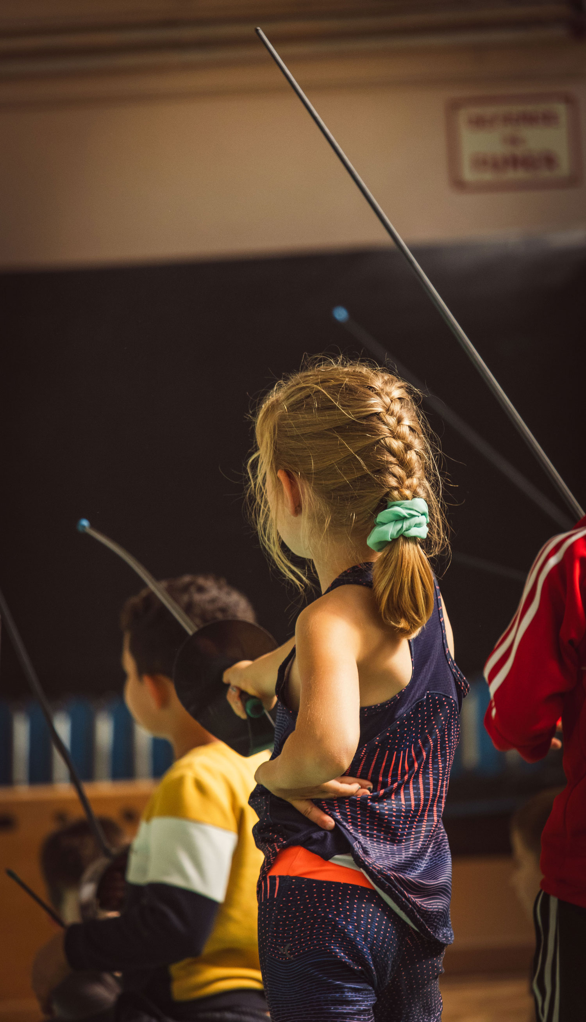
Comparing the green scrunchie at (400, 522) with the yellow t-shirt at (206, 862), the nearer to the camera is the green scrunchie.
The segment joining the yellow t-shirt at (206, 862) and the navy patterned tank top at (397, 785) has a length of 0.4 m.
